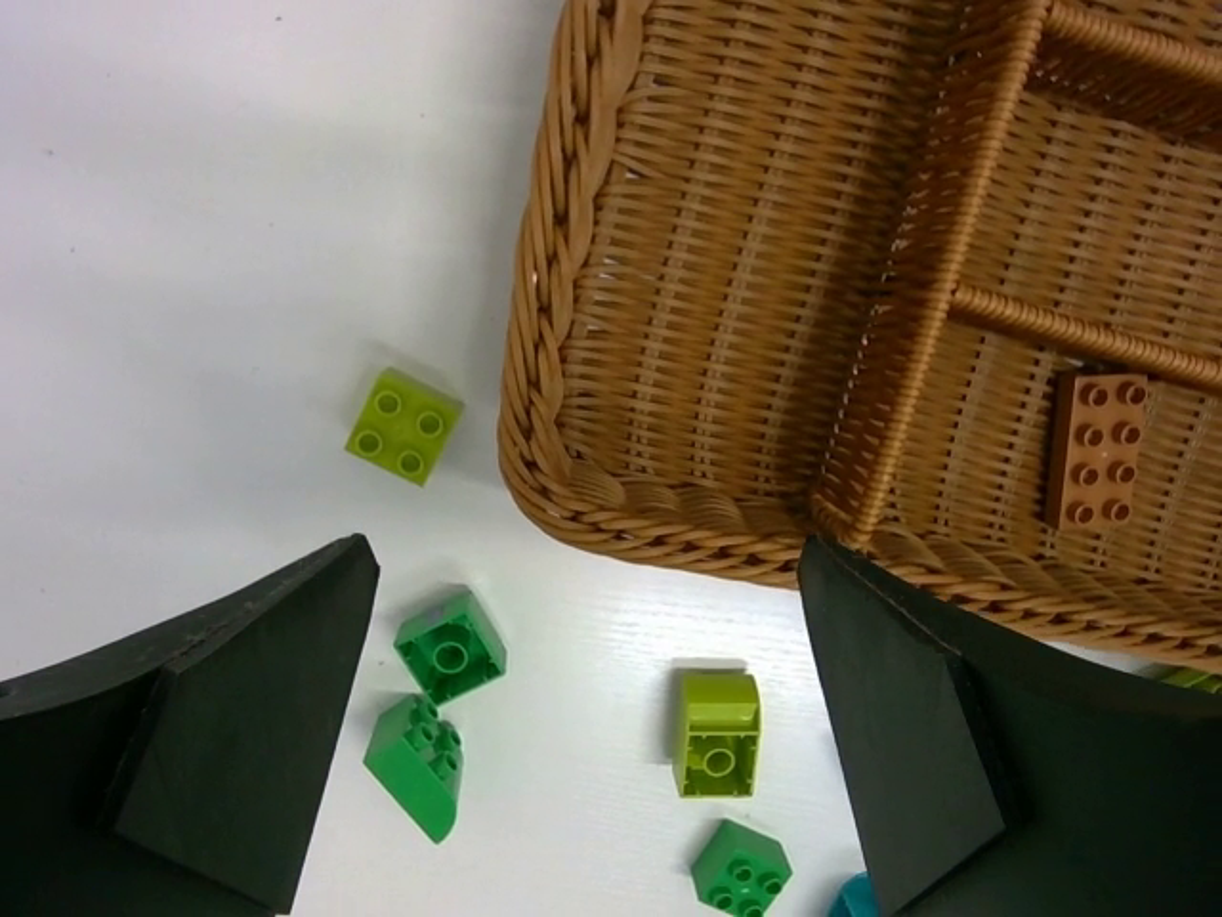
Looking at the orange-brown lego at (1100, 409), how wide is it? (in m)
0.034 meters

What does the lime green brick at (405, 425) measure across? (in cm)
3.1 centimeters

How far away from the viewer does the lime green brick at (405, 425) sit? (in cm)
26.7 centimeters

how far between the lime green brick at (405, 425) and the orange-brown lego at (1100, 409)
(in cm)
26.6 centimeters

